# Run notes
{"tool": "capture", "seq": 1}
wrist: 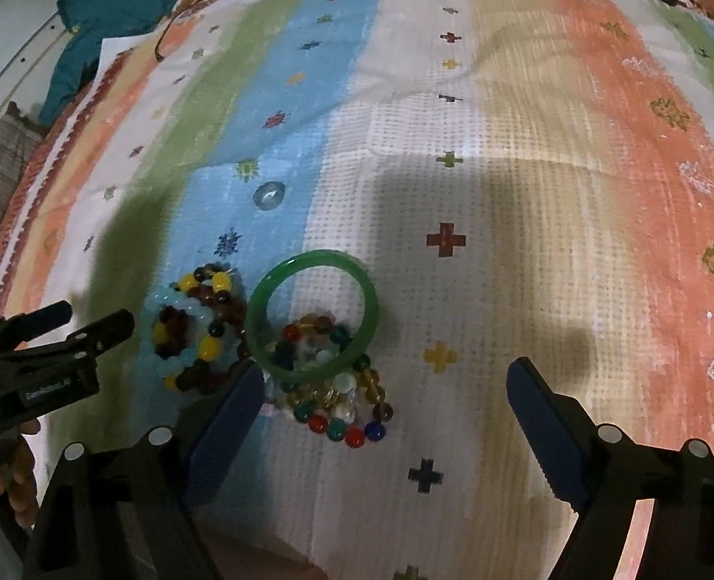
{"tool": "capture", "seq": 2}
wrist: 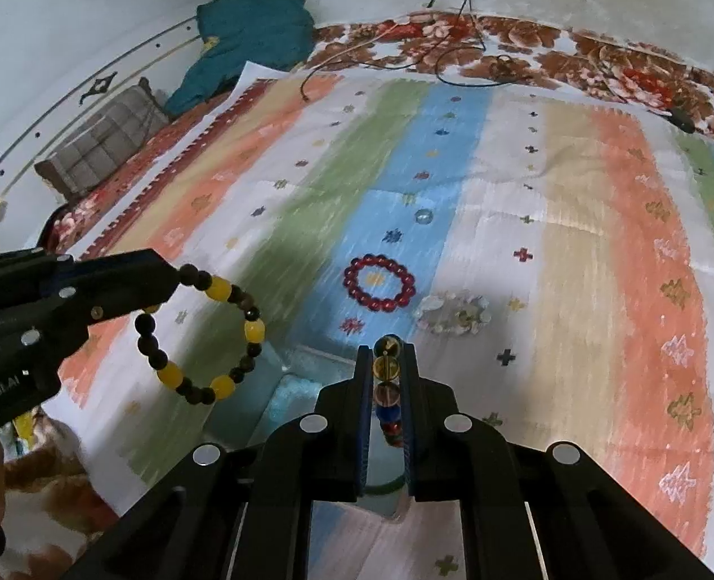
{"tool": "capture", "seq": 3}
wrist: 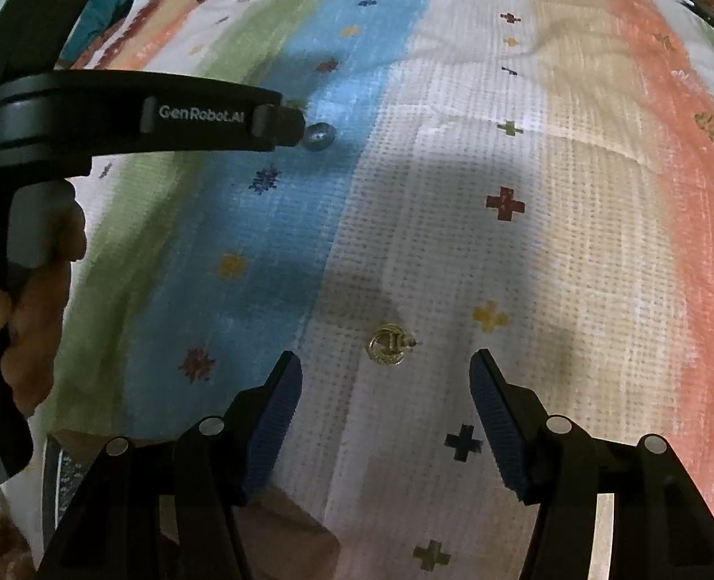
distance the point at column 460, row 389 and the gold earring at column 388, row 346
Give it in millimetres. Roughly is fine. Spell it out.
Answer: Thirty-eight millimetres.
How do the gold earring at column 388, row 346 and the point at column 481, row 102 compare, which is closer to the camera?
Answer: The gold earring at column 388, row 346.
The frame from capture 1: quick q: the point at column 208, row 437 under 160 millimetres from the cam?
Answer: Yes.
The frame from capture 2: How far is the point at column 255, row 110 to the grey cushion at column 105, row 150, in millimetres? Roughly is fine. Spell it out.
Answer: Four hundred twelve millimetres.
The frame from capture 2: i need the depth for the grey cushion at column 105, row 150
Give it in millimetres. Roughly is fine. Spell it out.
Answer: Six hundred forty-three millimetres.
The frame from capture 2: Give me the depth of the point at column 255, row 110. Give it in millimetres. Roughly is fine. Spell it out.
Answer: Six hundred seventy-three millimetres.
